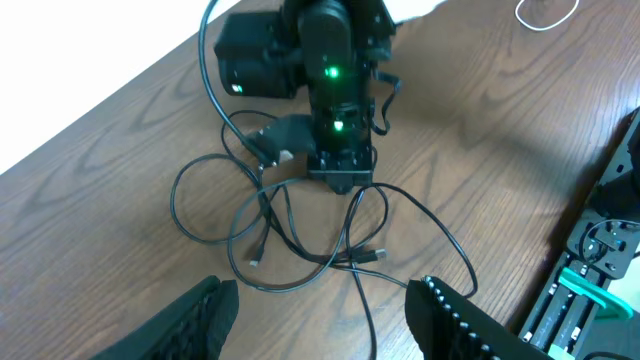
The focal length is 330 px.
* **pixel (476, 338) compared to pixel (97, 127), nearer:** pixel (476, 338)
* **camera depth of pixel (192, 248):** 0.464 m
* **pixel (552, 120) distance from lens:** 0.529 m
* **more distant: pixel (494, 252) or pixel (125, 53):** pixel (125, 53)
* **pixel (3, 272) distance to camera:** 0.462 m
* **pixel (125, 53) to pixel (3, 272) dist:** 0.394 m
